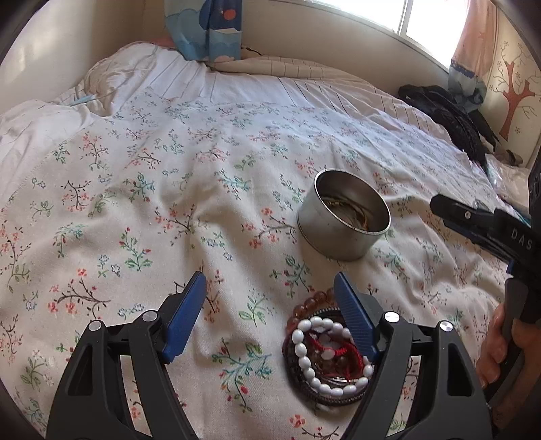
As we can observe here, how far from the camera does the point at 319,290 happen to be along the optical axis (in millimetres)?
180

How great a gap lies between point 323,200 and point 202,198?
150mm

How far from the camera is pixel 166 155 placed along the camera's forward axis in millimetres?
272

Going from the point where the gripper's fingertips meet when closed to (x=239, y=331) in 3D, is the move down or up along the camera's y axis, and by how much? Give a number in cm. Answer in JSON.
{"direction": "down", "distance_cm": 3.9}

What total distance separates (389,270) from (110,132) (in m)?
0.47

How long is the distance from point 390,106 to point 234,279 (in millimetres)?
868

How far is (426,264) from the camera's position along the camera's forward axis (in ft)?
0.69

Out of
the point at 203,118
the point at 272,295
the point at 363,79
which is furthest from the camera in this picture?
the point at 363,79

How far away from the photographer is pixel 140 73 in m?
0.40

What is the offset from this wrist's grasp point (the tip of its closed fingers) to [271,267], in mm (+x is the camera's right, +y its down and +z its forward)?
(3, 7, 52)

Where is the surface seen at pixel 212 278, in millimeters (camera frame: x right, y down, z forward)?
(-44, 45, 156)

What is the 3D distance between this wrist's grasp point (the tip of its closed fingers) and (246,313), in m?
0.04

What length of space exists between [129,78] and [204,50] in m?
0.40

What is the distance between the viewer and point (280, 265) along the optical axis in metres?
0.18

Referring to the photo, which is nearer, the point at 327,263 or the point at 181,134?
the point at 327,263

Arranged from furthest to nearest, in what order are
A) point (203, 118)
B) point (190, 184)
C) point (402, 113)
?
point (402, 113) → point (203, 118) → point (190, 184)

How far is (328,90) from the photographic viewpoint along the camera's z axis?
0.64m

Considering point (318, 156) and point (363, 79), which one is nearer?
point (318, 156)

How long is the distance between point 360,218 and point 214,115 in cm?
34.9

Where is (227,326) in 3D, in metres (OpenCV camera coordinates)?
(-0.028, 0.073, 0.129)

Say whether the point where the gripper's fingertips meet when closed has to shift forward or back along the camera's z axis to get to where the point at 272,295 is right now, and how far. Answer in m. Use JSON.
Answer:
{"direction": "forward", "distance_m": 0.042}

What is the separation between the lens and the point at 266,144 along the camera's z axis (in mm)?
319

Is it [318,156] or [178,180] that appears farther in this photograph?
[318,156]

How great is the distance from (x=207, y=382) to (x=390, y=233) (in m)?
0.27

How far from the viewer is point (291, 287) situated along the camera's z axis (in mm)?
176

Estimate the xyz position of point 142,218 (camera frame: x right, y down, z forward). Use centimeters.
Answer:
(-14.3, -0.2, 20.6)

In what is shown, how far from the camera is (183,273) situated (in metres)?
0.17
